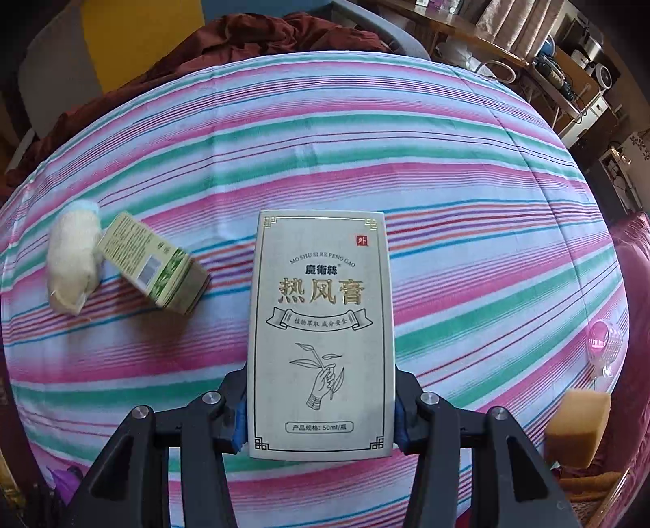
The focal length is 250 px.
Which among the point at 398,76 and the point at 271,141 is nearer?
the point at 271,141

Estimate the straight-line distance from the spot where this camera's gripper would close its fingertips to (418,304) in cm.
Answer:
6.3

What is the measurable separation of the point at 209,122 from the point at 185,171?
0.197ft

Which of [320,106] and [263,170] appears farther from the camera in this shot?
[320,106]

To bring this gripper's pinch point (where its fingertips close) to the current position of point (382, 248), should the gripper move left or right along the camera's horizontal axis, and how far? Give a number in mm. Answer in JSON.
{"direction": "right", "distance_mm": 24}

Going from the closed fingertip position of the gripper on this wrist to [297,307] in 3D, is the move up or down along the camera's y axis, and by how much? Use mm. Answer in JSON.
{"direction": "up", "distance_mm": 28}

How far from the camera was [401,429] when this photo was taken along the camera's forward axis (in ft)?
0.231

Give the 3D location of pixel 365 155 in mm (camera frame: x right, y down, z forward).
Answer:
(34, -96, 168)

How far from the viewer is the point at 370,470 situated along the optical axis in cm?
11.1

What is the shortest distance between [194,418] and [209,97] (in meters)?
0.268

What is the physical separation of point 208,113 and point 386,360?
24.4 centimetres

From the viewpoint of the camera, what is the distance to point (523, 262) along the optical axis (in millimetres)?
153

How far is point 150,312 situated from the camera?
0.129 meters

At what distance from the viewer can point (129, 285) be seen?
13.2cm

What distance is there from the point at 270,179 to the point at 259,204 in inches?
0.86

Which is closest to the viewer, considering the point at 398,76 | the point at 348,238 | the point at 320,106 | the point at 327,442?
the point at 327,442

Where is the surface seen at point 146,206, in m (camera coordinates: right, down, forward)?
(-0.130, -0.058, 0.149)

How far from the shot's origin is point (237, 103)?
18.0 centimetres

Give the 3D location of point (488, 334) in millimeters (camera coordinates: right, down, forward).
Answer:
(112, 33, 135)

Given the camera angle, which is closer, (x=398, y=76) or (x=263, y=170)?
(x=263, y=170)

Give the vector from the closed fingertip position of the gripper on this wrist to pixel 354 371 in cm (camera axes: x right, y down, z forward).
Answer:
(1.1, -0.5, -4.5)

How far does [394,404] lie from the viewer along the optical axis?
0.080 metres

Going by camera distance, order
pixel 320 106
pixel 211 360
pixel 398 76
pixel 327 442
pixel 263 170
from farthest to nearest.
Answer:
pixel 398 76 > pixel 320 106 > pixel 263 170 > pixel 211 360 > pixel 327 442

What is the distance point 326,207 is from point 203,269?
8.4 cm

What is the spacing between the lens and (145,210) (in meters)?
0.148

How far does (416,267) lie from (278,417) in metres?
0.116

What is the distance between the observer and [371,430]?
76 millimetres
